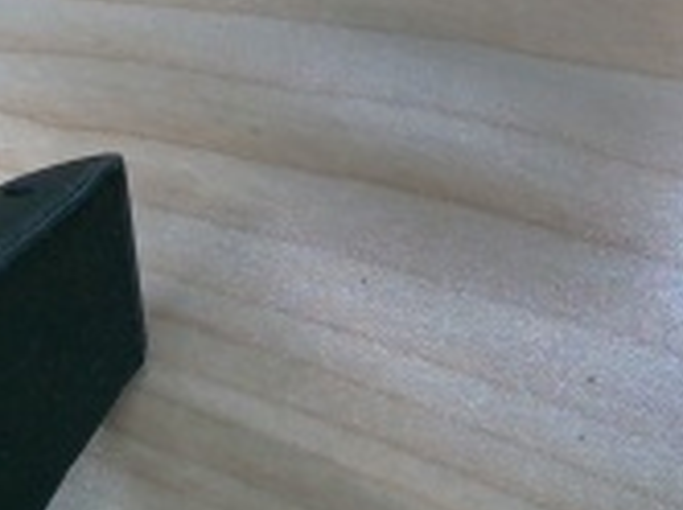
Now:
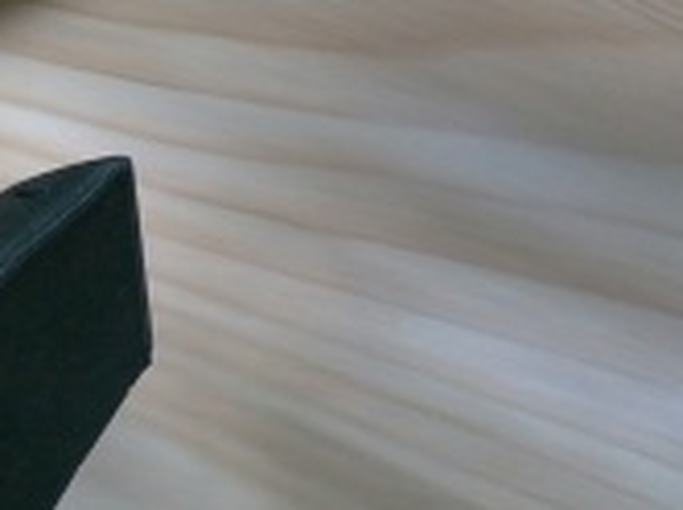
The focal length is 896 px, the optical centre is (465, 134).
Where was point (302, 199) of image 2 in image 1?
[51, 94]
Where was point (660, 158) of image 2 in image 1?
[455, 36]
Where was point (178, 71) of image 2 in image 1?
out of view
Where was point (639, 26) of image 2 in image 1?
out of view
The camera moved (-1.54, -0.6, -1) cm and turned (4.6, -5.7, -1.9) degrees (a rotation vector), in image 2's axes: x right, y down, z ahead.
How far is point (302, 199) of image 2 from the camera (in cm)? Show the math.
In image 1: (51, 94)
Lens distortion: small
Without the rotation = (51, 94) rotated by (-4.6, 5.7, 1.9) degrees = (155, 154)
Shift in x = 155 - 302 = -147 px
Pixels from centre = 155 - 465 = -310 px
Depth = (focal length * move right - pixels from centre * move ahead) / shift = (896 * (-1.54) - (-310) * (-1)) / (-147) = (-1379.84 - 310) / (-147) = -1689.84 / (-147) = 11.5 cm
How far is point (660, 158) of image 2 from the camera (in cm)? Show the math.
In image 1: (455, 36)
Lens distortion: small
Without the rotation = (455, 36) rotated by (-4.6, 5.7, 1.9) degrees = (546, 109)
Shift in x = 546 - 660 = -114 px
Pixels from centre = 546 - 465 = 81 px
Depth = (focal length * move right - pixels from centre * move ahead) / shift = (896 * (-1.54) - 81 * (-1)) / (-114) = (-1379.84 - (-81)) / (-114) = -1298.84 / (-114) = 11.4 cm
